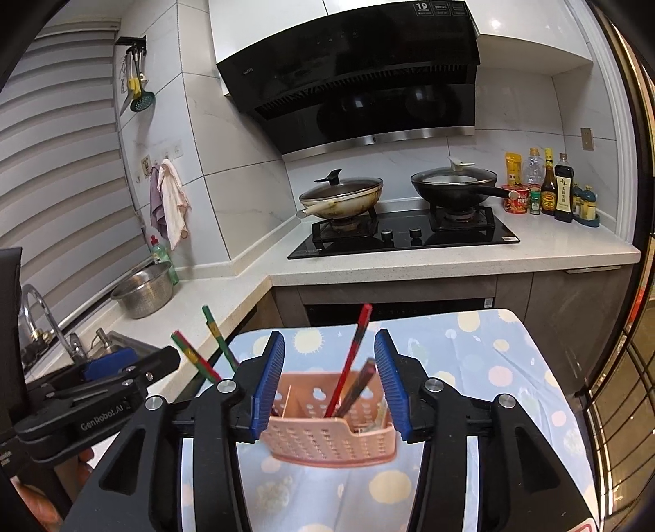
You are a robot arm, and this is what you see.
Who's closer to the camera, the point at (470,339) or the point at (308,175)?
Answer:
point at (470,339)
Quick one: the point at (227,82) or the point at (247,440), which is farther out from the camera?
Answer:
point at (227,82)
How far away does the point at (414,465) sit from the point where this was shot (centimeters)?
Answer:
25.4
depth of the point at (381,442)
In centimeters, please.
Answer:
24.3
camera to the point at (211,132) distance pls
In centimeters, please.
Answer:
70.5
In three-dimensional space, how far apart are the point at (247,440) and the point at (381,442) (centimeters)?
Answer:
24.4
